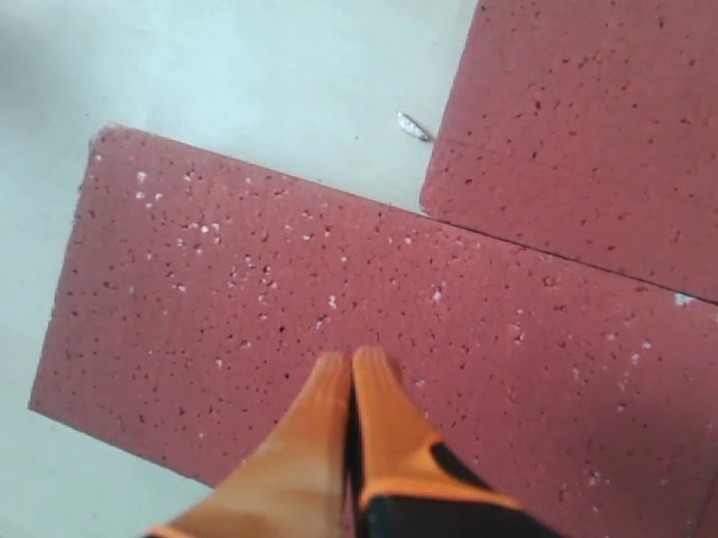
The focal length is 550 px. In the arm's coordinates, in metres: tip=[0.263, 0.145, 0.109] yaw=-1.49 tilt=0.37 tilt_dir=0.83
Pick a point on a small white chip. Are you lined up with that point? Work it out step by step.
Small white chip: at (414, 126)
Where the gripper would land: (405, 322)
Offset right in the picture ≈ -0.006 m
Offset up in the picture ≈ 0.073 m
Picture right, in the arm's axes = (cos(yaw), sin(yaw)) = (cos(-1.49), sin(-1.49)) = (0.081, -0.997)
Picture up, in the arm's axes = (-sin(yaw), cos(yaw)) = (0.997, 0.081)
Move = offset right × picture right + offset up × picture up = -0.006 × (0.081, -0.997) + 0.073 × (0.997, 0.081) = (0.072, 0.012) m
New position = tip + move = (0.263, 0.145) + (0.072, 0.012) = (0.335, 0.157) m
Distance to move = √(0.072² + 0.012²) = 0.073 m
Lined up (within 0.02 m)? 0.073 ≥ 0.02, so no
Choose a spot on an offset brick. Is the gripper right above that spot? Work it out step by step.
Offset brick: at (595, 135)
Where the gripper would land: (405, 322)
Offset right in the picture ≈ 0.057 m
Offset up in the picture ≈ 0.063 m
Picture right, in the arm's axes = (cos(yaw), sin(yaw)) = (cos(-1.49), sin(-1.49)) = (0.081, -0.997)
Picture up, in the arm's axes = (-sin(yaw), cos(yaw)) = (0.997, 0.081)
Move = offset right × picture right + offset up × picture up = 0.057 × (0.081, -0.997) + 0.063 × (0.997, 0.081) = (0.067, -0.052) m
New position = tip + move = (0.263, 0.145) + (0.067, -0.052) = (0.330, 0.093) m
Distance to move = √(0.067² + (-0.052)²) = 0.085 m
Lined up (within 0.02 m)? 0.085 ≥ 0.02, so no
